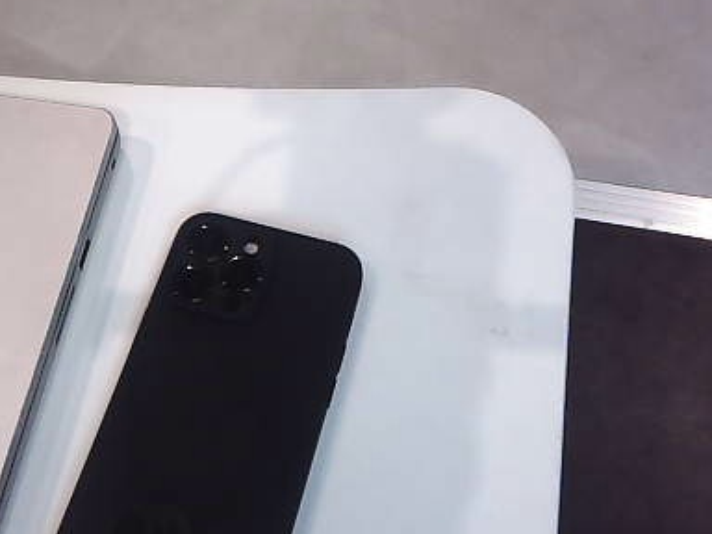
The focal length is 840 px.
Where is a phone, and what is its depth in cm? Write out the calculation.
Position in the image: (219, 399)
Opposite edges: (110, 403), (309, 460)
Size in the image = √((309 - 110)² + (460 - 403)²) = 207 px
Actual size ≈ 7.9 cm
Distance from the camera = focal length · actual size / size in the image = 840 · 7.9 / 207 = 32.1 cm
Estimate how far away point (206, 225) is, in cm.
35.3
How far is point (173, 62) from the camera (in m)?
1.248
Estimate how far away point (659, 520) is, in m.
0.459
